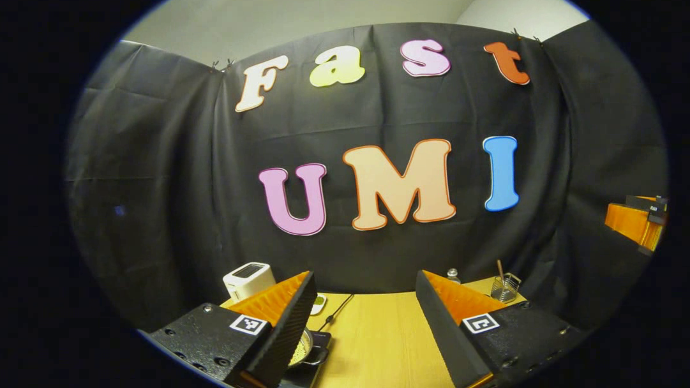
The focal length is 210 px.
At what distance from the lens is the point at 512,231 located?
22.38 inches

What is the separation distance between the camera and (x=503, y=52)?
1.443 ft

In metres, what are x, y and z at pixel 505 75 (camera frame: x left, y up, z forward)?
(-0.605, 0.517, 0.471)

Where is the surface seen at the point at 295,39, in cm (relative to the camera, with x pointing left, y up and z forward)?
(28.5, 87.6, 72.6)

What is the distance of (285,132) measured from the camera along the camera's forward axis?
73.9 centimetres

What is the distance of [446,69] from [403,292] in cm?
99.0

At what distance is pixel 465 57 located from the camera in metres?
0.516

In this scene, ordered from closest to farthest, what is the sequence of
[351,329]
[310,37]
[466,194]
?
[351,329] → [466,194] → [310,37]

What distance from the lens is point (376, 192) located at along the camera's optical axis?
0.661 m

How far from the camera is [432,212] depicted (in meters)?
0.629

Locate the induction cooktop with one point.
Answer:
(298, 379)

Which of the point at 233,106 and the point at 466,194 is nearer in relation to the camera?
the point at 466,194

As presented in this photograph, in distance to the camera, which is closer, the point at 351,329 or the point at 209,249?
the point at 351,329

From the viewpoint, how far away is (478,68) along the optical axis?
20.00 inches

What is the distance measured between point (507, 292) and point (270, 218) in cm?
93.5

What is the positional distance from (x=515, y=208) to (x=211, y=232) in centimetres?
128.2

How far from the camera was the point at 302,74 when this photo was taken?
2.310ft

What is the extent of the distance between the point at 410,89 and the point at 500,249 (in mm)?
764
